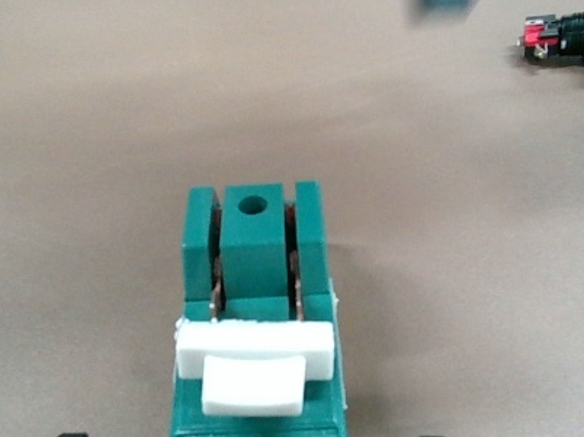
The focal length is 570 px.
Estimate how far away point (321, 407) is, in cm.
13.6
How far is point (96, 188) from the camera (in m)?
0.253
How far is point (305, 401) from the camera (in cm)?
13.8
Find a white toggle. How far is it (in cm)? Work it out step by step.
Pixel: (252, 368)
Opposite edges: (202, 386), (304, 386)
Span in the image = 304 - 202 = 102 px
Actual span ≈ 2.4 cm
Distance = focal length × actual span / span in the image = 570 × 2.4 / 102 = 13.4 cm
